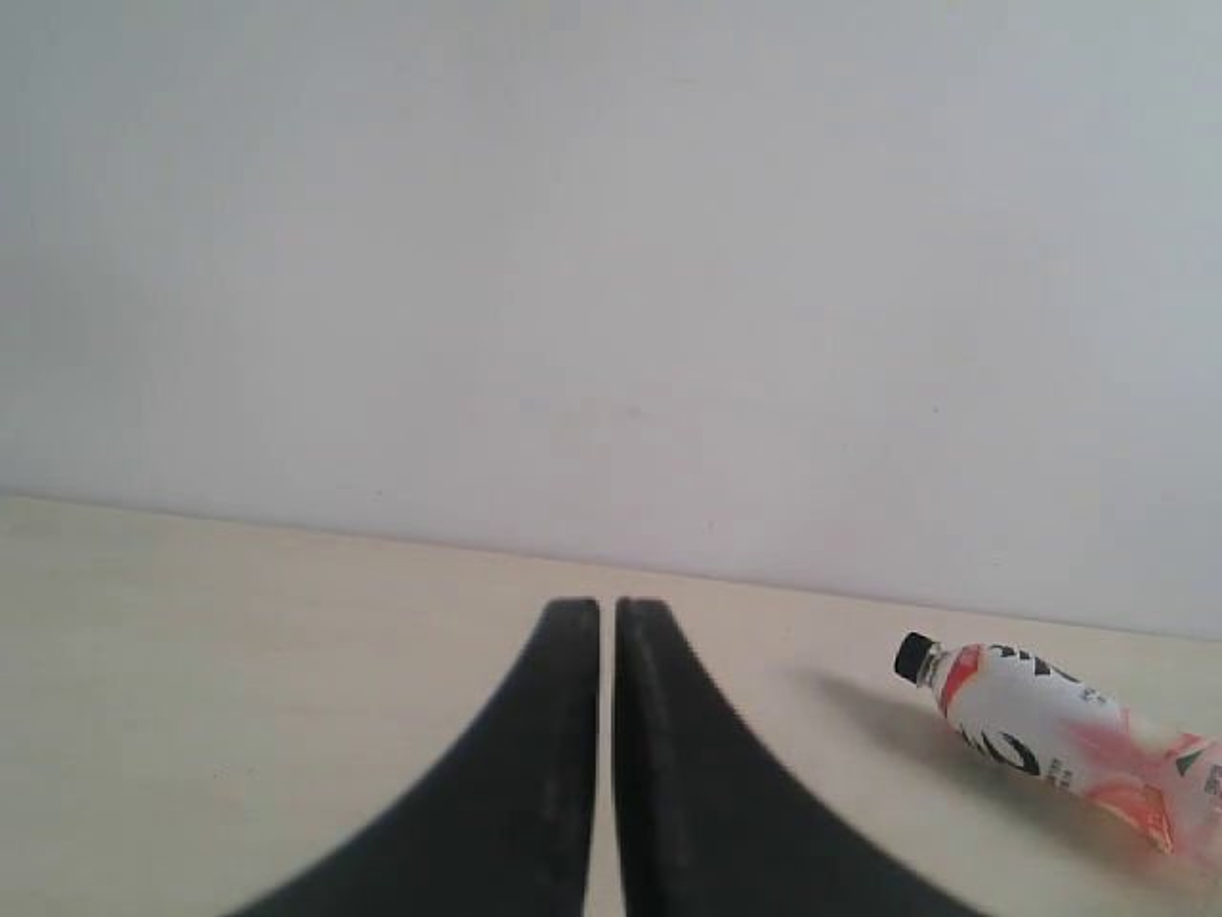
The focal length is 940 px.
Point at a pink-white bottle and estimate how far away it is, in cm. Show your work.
Pixel: (1060, 734)
Opposite edges: (1049, 781), (1092, 687)
Span in pixels = √((1092 - 1049)² + (781 - 687)²) = 103 px
Real span ≈ 5.9 cm
Distance from the camera = focal length × real span / span in pixels = 940 × 5.9 / 103 = 53.8 cm
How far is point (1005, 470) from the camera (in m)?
0.74
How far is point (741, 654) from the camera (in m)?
0.64
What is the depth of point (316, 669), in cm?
52.3
